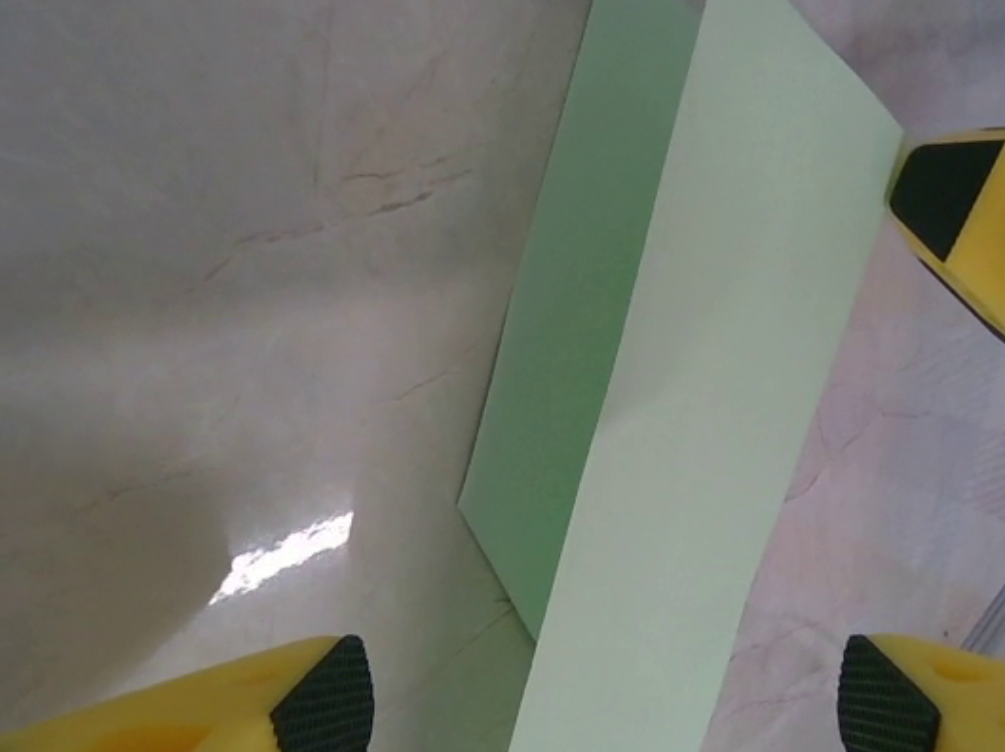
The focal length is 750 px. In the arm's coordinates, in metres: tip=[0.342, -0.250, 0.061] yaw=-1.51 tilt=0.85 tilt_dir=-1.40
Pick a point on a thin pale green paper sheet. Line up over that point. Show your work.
Thin pale green paper sheet: at (563, 327)
Where the gripper would land: (401, 550)
Offset right in the picture ≈ 0.025 m
Offset up in the picture ≈ 0.034 m
Picture right, in the arm's axes = (cos(yaw), sin(yaw)) = (cos(-1.51), sin(-1.51)) = (0.061, -0.998)
Picture up, in the arm's axes = (-sin(yaw), cos(yaw)) = (0.998, 0.061)
Move = offset right × picture right + offset up × picture up = 0.025 × (0.061, -0.998) + 0.034 × (0.998, 0.061) = (0.035, -0.023) m
Target = tip + move = (0.342, -0.250) + (0.035, -0.023) = (0.377, -0.273) m
Distance to move = √(0.035² + (-0.023)²) = 0.042 m
Lined up already (within 0.02 m)? 0.042 ≥ 0.02, so no
